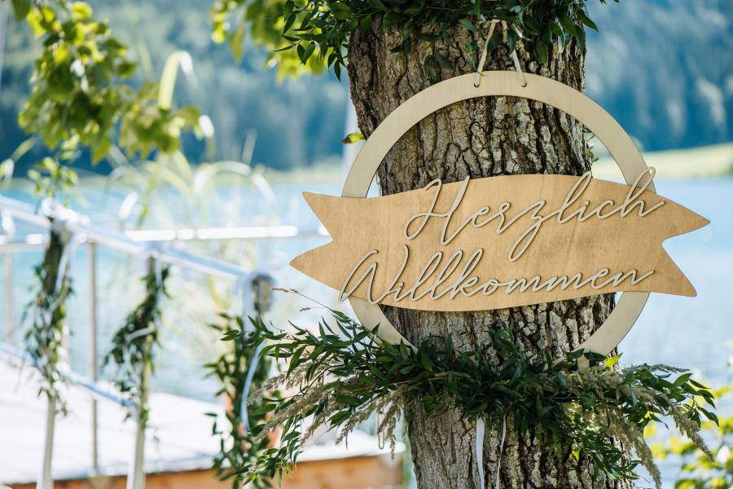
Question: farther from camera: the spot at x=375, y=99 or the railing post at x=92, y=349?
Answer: railing post at x=92, y=349

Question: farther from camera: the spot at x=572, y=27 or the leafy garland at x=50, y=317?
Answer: leafy garland at x=50, y=317

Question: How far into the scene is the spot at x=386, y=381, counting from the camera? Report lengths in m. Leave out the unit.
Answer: 2.30

